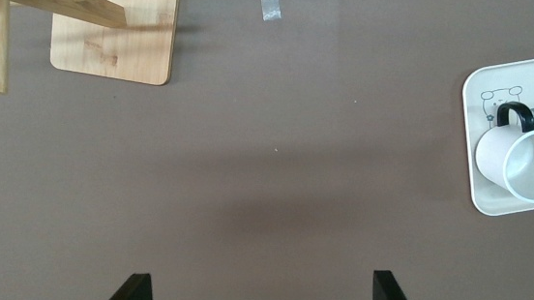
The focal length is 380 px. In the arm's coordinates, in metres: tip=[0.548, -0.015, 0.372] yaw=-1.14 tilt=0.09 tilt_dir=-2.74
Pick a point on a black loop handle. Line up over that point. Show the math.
Black loop handle: pixel (527, 119)
Going straight down, the gripper lands at: (281, 134)
Gap right in the image ≈ 0.309 m
Gap up in the image ≈ 0.024 m
Image right, in the arm's axes = (cos(yaw), sin(yaw)) = (cos(-1.14), sin(-1.14)) = (0.418, -0.909)
Image up, in the arm's axes = (-sin(yaw), cos(yaw)) = (0.909, 0.418)
Move = gap right × image right + gap up × image up = 0.309 × (0.418, -0.909) + 0.024 × (0.909, 0.418) = (0.151, -0.271) m
New position = tip + move = (0.548, -0.015) + (0.151, -0.271) = (0.699, -0.286) m
Distance to move = √(0.151² + (-0.271)²) = 0.310 m
Lined up already (within 0.02 m)? 0.310 ≥ 0.02, so no
